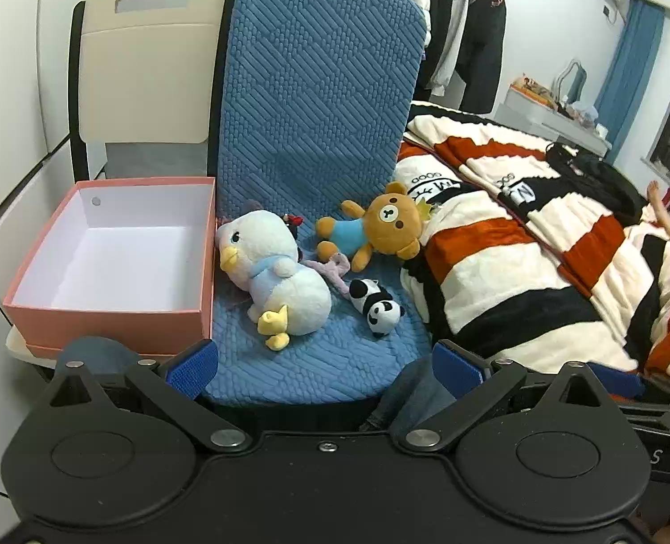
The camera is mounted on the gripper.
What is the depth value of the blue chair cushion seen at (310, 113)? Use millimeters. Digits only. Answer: 567
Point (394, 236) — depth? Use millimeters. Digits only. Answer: 591
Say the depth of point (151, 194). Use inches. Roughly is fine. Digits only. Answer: 23
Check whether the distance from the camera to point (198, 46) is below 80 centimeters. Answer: yes
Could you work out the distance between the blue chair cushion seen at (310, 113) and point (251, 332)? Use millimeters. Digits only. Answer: 403
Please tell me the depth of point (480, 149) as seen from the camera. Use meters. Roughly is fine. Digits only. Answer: 0.76
